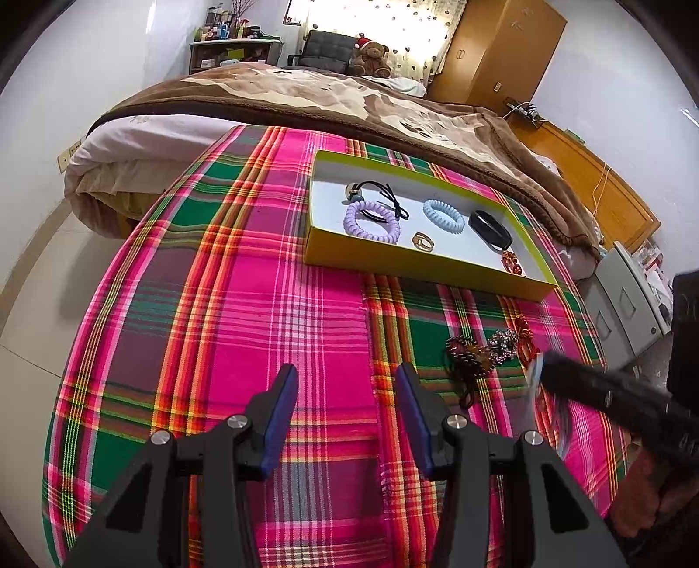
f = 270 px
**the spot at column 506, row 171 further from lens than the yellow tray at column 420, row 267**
yes

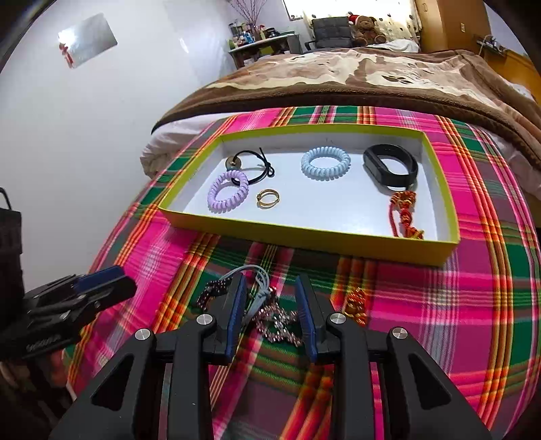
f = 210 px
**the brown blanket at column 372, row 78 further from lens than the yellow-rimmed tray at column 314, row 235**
yes

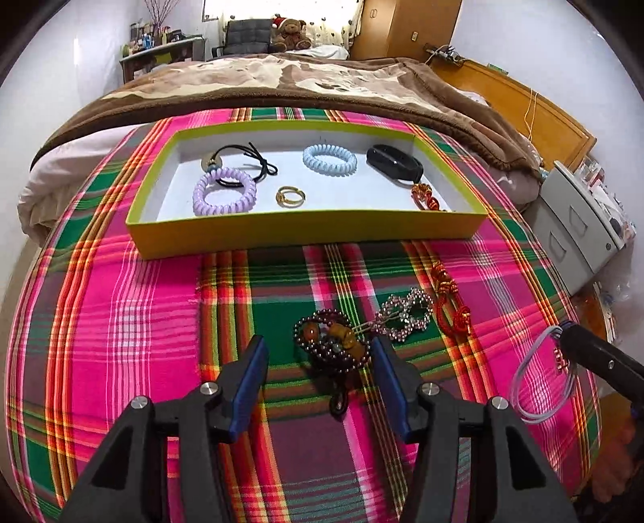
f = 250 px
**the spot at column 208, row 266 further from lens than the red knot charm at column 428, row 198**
no

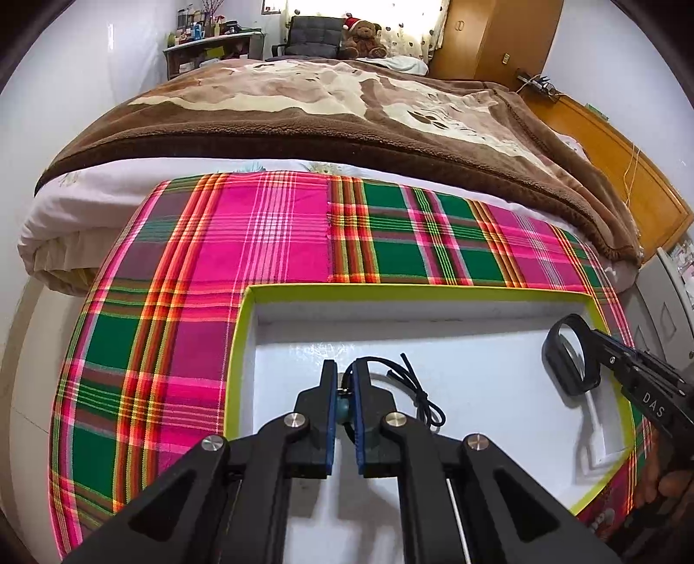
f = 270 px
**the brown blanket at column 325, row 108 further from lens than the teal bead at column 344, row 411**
yes

